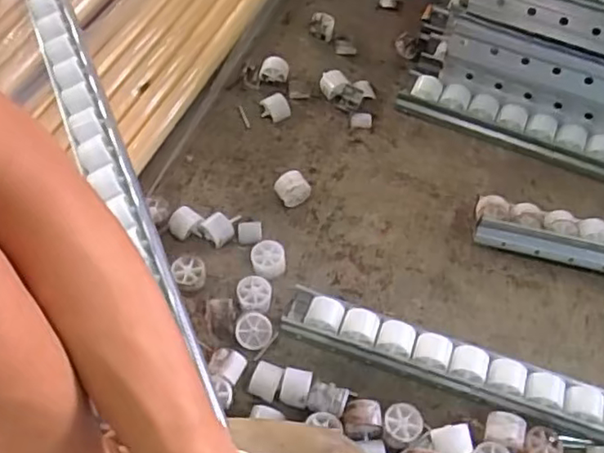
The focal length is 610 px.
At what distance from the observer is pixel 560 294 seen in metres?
0.648

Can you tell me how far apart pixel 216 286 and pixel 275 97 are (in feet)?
0.851

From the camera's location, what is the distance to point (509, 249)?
25.99 inches

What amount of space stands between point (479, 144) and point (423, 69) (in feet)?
0.404

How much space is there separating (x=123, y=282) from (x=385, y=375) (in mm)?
340

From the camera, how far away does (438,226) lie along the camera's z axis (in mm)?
696

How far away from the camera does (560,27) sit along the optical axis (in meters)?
0.673

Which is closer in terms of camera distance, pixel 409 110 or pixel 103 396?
pixel 103 396

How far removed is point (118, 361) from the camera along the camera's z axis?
1.072ft

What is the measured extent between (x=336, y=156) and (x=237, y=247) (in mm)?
168

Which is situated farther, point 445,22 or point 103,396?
point 445,22

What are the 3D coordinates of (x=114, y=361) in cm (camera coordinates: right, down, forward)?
(-9.9, 7.2, 32.6)

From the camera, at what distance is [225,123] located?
0.763 metres

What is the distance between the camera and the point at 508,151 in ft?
2.426

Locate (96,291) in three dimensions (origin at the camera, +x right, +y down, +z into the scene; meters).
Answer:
(-0.107, 0.034, 0.322)

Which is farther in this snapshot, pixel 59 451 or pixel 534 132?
pixel 534 132

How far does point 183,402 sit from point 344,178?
0.427 metres

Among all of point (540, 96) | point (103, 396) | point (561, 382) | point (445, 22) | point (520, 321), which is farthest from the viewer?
point (445, 22)

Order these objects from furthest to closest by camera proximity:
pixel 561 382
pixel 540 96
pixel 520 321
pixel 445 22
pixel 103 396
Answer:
pixel 445 22, pixel 540 96, pixel 520 321, pixel 561 382, pixel 103 396

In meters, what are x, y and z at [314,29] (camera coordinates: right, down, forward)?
(0.017, -0.266, 0.832)

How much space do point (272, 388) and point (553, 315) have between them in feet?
0.993

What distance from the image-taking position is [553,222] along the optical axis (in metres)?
0.638

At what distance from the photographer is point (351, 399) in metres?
0.559
